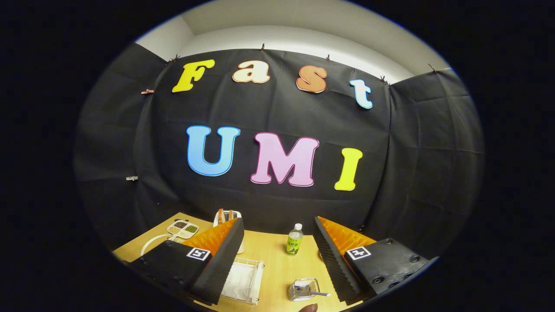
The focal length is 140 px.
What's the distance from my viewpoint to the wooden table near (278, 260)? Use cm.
48.2
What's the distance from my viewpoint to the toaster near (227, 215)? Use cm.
58.6
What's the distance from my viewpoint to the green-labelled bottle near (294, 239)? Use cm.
49.5
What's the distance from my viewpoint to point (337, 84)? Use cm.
75.6
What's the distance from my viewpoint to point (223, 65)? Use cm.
65.4
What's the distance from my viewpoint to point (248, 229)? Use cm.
77.6
